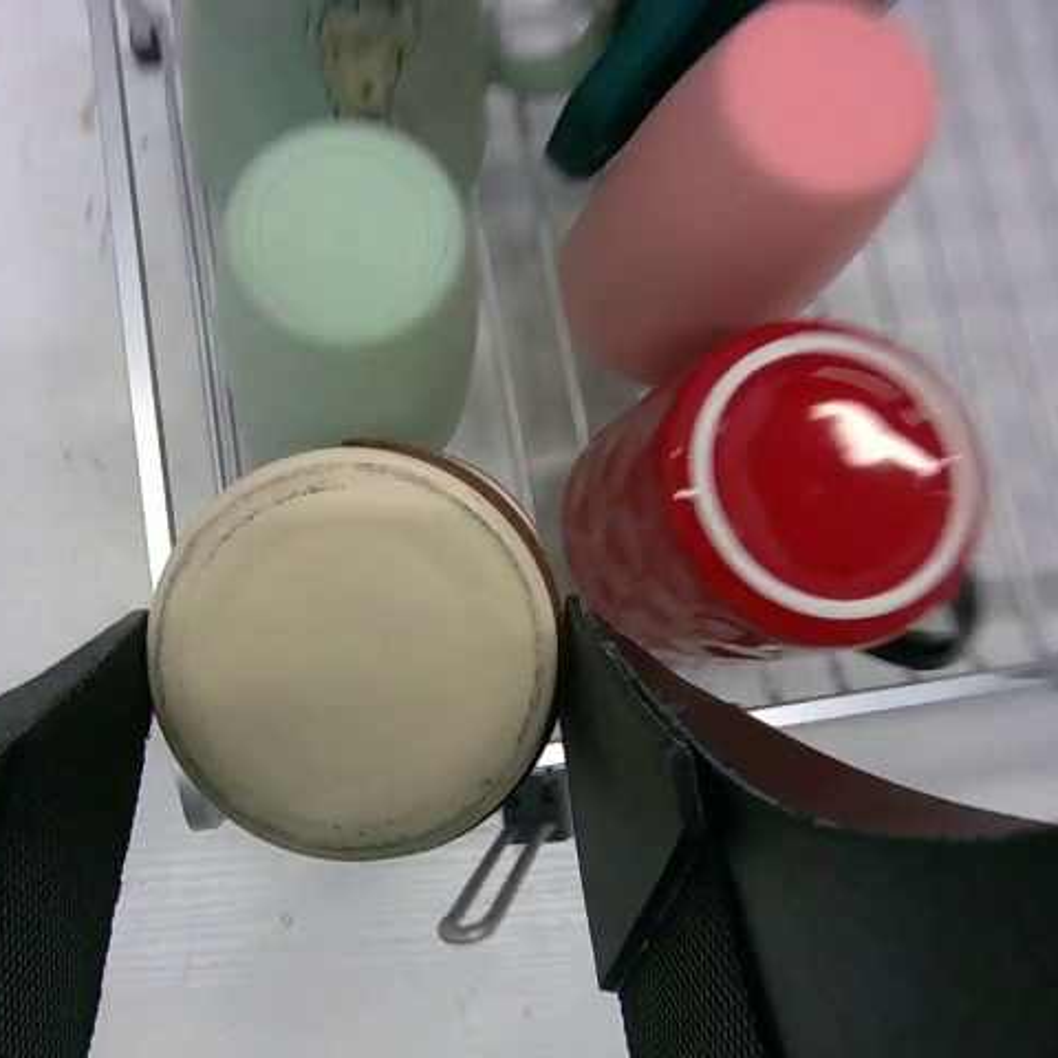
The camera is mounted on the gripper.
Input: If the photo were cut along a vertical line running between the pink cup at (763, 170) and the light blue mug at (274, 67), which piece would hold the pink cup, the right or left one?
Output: right
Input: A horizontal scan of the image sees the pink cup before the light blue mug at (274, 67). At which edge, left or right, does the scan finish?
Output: left
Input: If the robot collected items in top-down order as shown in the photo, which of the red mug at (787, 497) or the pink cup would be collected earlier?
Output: the pink cup
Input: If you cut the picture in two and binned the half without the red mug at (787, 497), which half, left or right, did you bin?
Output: left
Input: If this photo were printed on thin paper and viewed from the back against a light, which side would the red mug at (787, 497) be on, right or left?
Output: left
